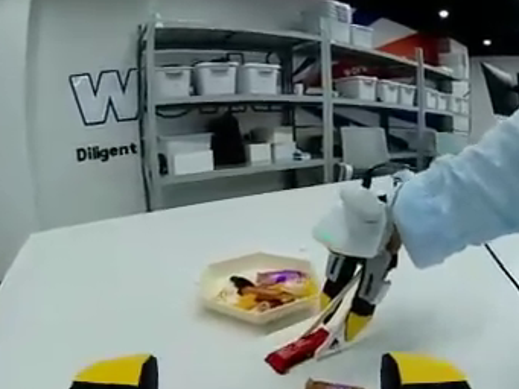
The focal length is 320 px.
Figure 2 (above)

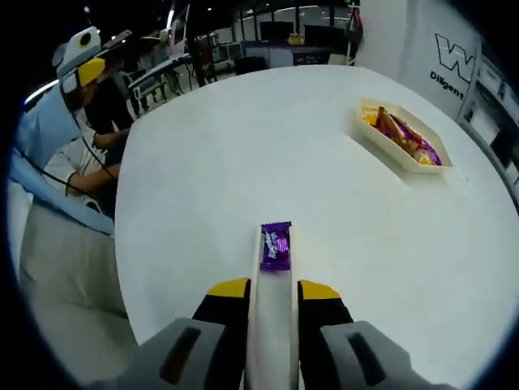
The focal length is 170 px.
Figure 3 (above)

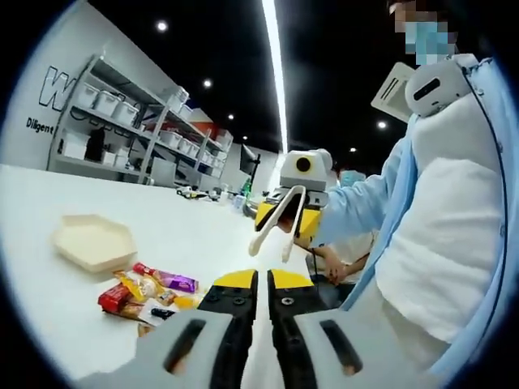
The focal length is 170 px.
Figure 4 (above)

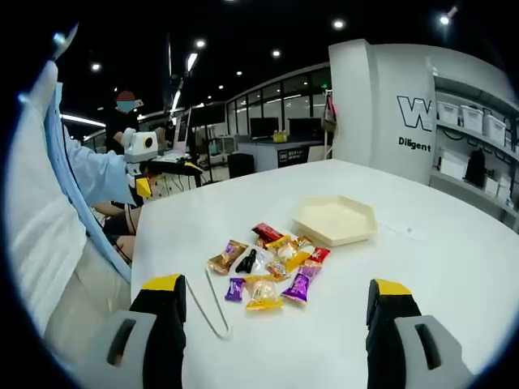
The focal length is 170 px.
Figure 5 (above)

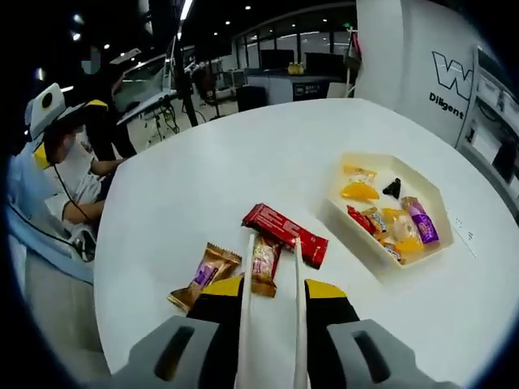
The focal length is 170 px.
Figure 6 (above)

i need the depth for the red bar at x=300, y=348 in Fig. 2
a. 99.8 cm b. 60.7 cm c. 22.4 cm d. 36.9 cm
d

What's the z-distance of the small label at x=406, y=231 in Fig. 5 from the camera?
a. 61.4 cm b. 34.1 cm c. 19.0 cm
b

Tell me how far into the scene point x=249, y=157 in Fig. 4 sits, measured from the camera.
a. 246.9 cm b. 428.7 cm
a

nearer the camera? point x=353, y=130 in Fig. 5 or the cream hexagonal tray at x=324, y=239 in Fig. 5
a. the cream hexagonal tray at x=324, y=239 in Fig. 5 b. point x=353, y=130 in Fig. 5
a

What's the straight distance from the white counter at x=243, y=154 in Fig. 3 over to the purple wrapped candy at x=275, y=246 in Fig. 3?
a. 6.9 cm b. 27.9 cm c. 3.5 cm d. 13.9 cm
d

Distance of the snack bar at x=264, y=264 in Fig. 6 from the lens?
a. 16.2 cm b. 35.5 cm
a

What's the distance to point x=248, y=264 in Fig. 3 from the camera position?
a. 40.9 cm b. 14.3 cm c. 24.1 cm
b

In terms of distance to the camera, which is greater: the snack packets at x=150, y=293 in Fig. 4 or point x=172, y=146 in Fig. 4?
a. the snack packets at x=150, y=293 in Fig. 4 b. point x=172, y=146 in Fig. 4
b

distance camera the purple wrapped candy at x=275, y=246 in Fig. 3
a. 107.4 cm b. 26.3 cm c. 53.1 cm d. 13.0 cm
d

